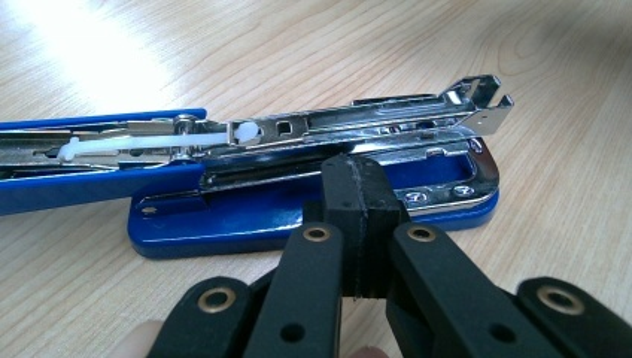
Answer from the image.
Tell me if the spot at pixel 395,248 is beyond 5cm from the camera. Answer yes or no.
yes

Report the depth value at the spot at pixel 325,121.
10.6cm from the camera.

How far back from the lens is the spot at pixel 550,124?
15.3cm.

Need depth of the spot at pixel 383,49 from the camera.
About 18.2cm.

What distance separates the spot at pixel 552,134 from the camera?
Around 15.0cm.

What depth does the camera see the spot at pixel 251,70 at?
Maybe 16.9cm.

